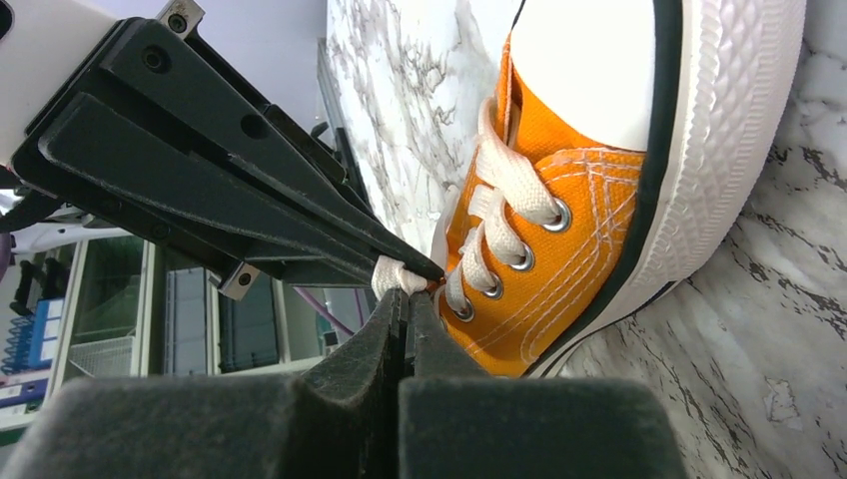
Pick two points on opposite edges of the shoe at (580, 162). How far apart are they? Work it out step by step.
Physical size ~ 6.7 cm
Opposite edges: (478, 126), (734, 218)
Size in the image = sqrt((734 - 478)**2 + (218 - 126)**2) = 272 px
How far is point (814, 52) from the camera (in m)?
0.088
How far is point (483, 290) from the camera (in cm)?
13.0
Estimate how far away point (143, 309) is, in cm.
212.9
